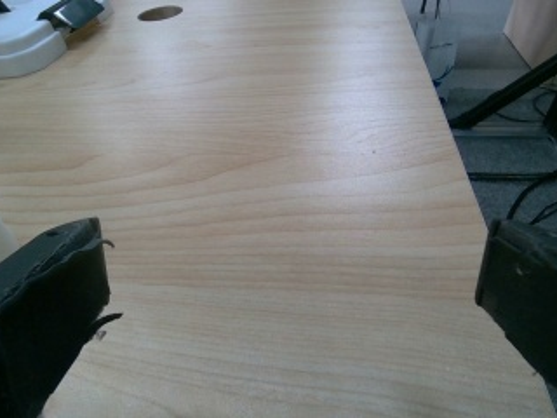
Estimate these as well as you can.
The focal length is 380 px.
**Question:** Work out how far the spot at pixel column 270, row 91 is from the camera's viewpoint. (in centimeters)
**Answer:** 25.3 centimeters

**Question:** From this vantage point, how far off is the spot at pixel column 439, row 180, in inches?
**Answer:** 7.0 inches

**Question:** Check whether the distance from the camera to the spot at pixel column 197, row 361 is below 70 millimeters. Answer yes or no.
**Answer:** No

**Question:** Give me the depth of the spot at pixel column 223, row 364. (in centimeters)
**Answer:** 12.1 centimeters

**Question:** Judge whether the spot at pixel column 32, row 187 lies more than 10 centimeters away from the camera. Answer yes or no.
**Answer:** Yes

